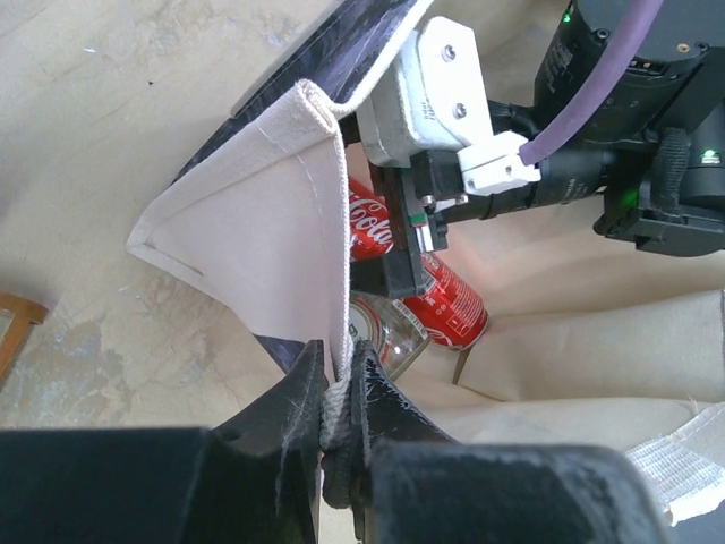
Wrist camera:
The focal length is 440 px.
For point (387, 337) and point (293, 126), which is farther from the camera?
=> point (387, 337)
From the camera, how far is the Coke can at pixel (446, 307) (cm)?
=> 40.6
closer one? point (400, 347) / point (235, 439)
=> point (235, 439)
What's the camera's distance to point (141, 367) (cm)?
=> 33.1
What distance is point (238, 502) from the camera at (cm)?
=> 4.7
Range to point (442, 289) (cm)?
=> 40.4
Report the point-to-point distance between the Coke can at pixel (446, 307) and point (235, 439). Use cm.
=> 34.9
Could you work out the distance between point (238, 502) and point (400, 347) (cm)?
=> 32.7
